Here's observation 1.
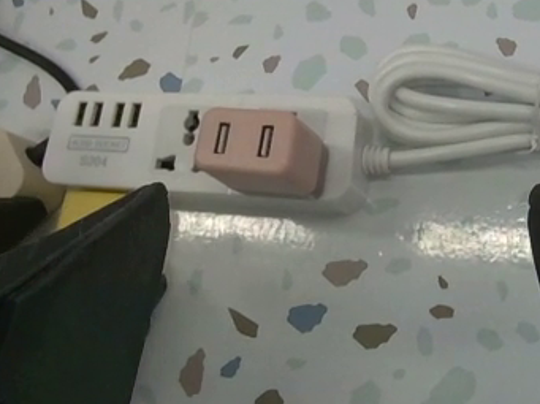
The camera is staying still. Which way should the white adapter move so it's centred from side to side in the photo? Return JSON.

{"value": "right"}

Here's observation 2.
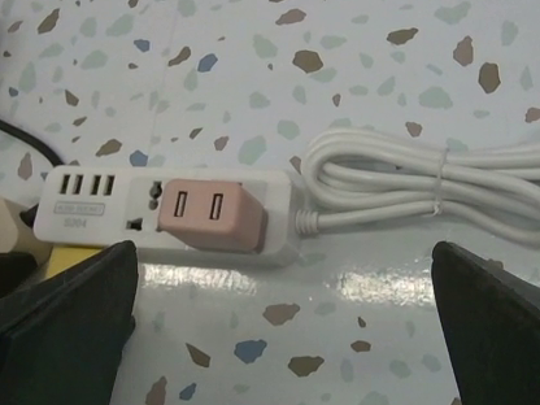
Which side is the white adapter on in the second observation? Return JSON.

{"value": "left"}

